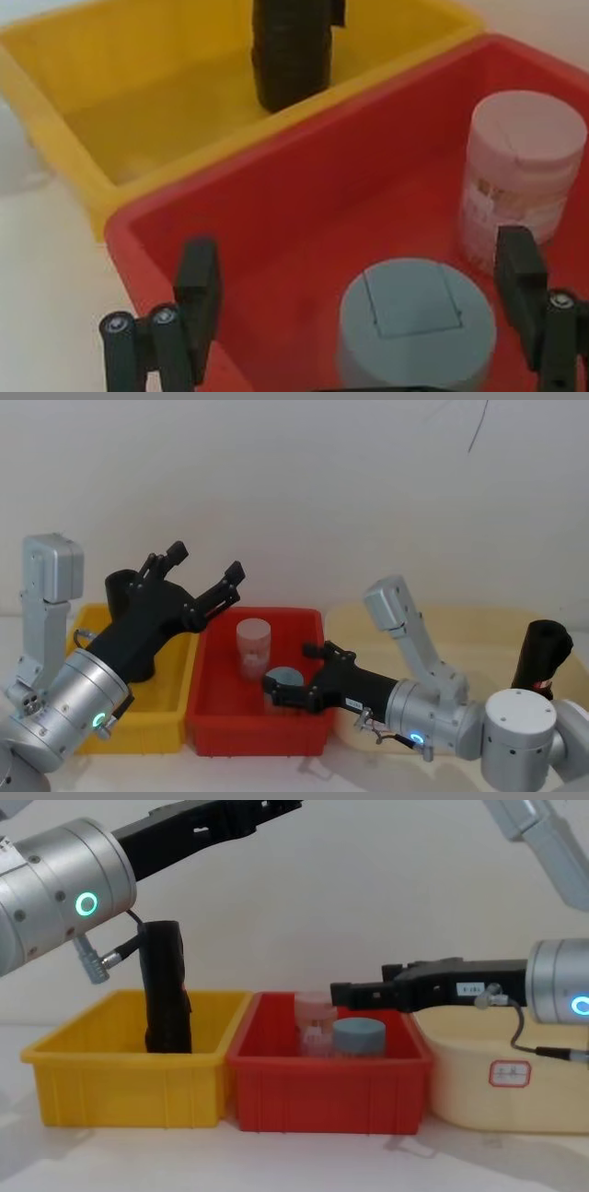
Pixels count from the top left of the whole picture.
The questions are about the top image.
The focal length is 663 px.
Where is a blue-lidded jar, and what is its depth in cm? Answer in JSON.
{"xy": [417, 322], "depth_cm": 20.0}
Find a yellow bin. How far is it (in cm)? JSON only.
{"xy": [96, 55], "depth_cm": 39.6}
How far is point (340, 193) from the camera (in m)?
0.328
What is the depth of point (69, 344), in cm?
28.5
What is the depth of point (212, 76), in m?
0.437
